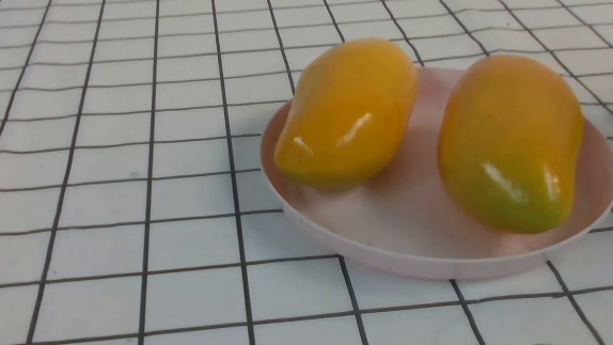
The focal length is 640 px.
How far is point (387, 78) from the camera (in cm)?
33.6
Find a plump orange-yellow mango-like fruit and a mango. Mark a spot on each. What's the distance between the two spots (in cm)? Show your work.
Plump orange-yellow mango-like fruit: at (355, 94), depth ~ 32.4 cm
Mango: at (512, 129), depth ~ 28.7 cm
Gap in the image plane ~ 6.9 cm
Depth gap = 32.4 - 28.7 = 3.7 cm
Straight-line distance = sqrt(gap in the image plane**2 + depth gap**2) = sqrt(6.9**2 + 3.7**2) = 7.8 cm
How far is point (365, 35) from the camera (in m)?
0.499
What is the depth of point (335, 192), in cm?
35.0
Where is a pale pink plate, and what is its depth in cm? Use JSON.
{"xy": [397, 223], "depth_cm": 33.1}
